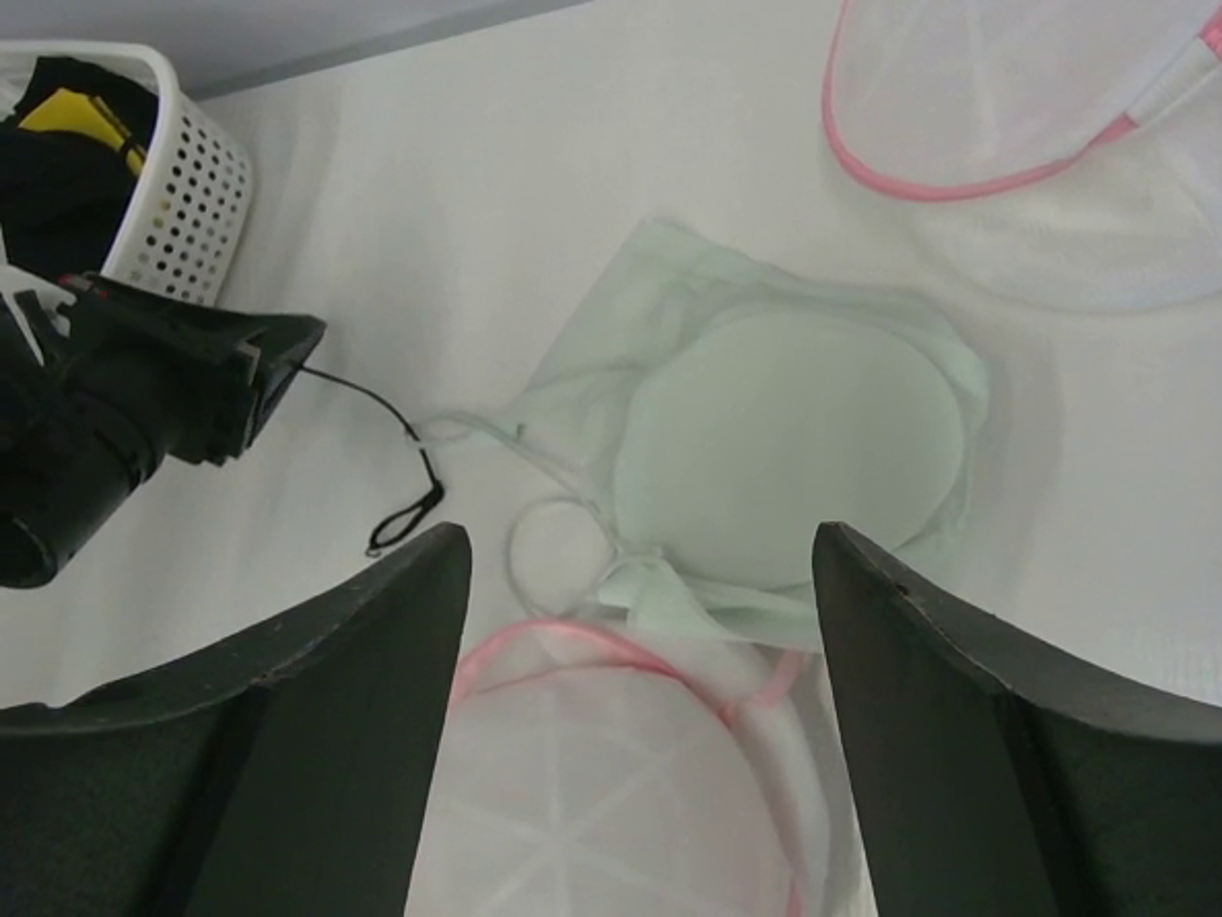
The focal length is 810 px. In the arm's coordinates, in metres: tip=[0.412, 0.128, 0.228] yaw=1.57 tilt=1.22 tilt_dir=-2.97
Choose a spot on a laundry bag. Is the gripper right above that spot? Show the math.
Laundry bag: pixel (1101, 93)
Going straight down, the gripper lands at: (858, 623)
Gap right in the image ≈ 0.104 m
Gap up in the image ≈ 0.141 m
Image right, in the arm's axes = (cos(yaw), sin(yaw)) = (cos(1.57), sin(1.57)) = (0.001, 1.000)
Image up, in the arm's axes = (-sin(yaw), cos(yaw)) = (-1.000, 0.001)
Move = gap right × image right + gap up × image up = 0.104 × (0.001, 1.000) + 0.141 × (-1.000, 0.001) = (-0.141, 0.104) m
Target = tip + move = (0.412, 0.128) + (-0.141, 0.104) = (0.271, 0.232) m
Distance to move = √((-0.141)² + 0.104²) = 0.175 m
Lined up (within 0.02 m)? 0.175 ≥ 0.02, so no
